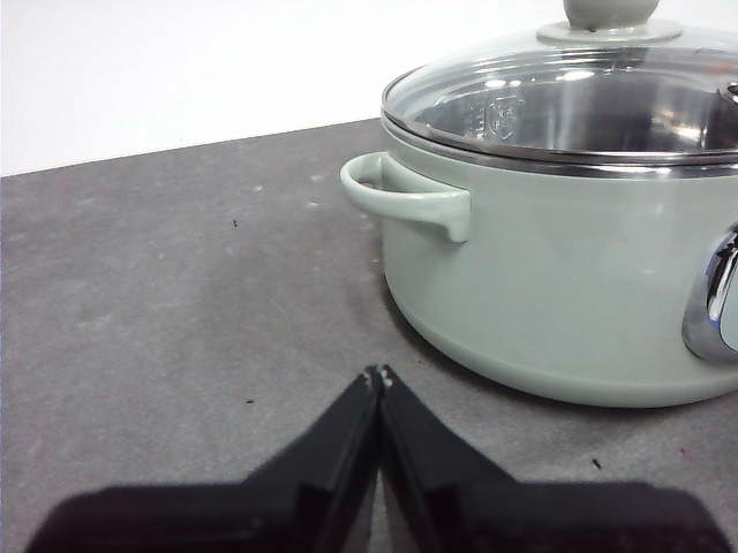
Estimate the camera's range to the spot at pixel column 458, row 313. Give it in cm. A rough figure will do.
26 centimetres
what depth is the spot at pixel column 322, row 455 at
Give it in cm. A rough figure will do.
9 centimetres
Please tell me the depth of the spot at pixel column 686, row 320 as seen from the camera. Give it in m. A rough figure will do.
0.21 metres
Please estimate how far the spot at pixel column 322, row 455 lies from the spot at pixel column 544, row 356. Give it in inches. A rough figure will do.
7 inches
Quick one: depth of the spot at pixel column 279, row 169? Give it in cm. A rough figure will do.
62 centimetres
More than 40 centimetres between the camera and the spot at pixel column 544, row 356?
Nope
